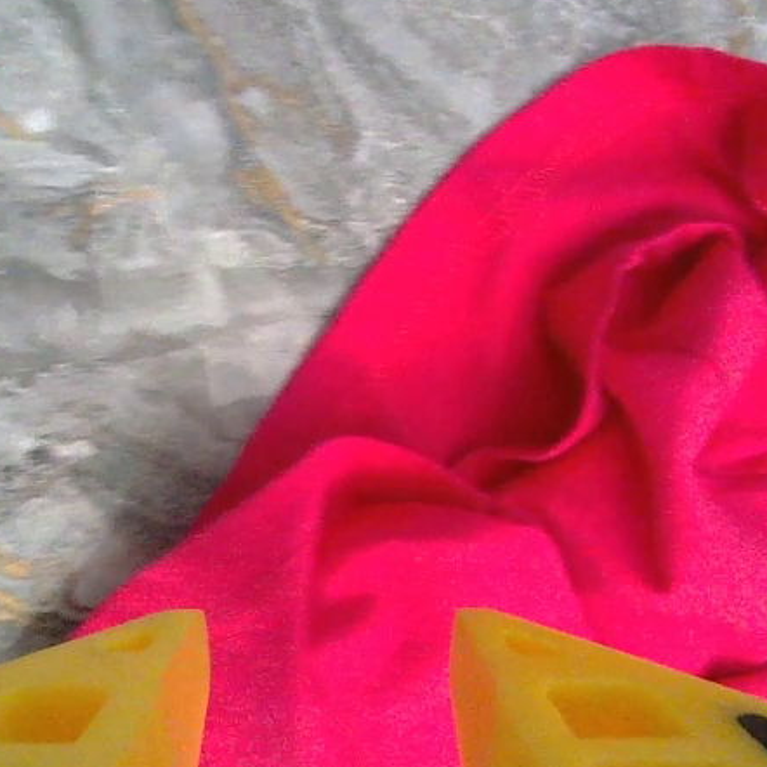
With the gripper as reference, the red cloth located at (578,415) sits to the right.
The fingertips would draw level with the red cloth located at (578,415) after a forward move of 7.5 cm.
